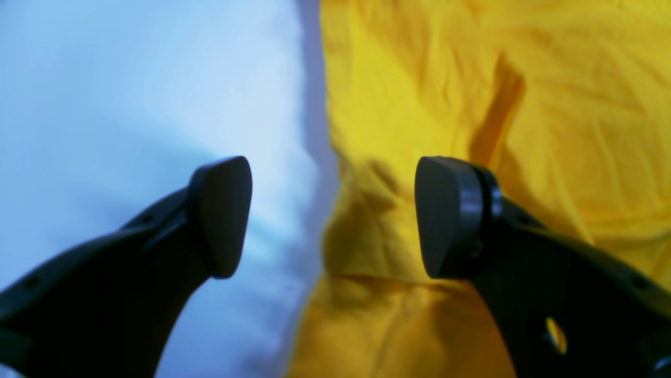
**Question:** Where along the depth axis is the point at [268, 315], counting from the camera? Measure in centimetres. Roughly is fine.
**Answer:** Approximately 17cm

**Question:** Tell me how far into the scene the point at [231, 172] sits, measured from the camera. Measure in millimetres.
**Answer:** Approximately 94mm

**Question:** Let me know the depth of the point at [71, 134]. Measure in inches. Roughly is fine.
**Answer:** Approximately 8in

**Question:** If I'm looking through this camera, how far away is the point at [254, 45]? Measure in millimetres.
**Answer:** Approximately 196mm

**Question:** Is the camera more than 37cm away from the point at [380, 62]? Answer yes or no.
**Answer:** No

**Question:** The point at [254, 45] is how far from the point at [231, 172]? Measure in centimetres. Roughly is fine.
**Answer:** Approximately 14cm

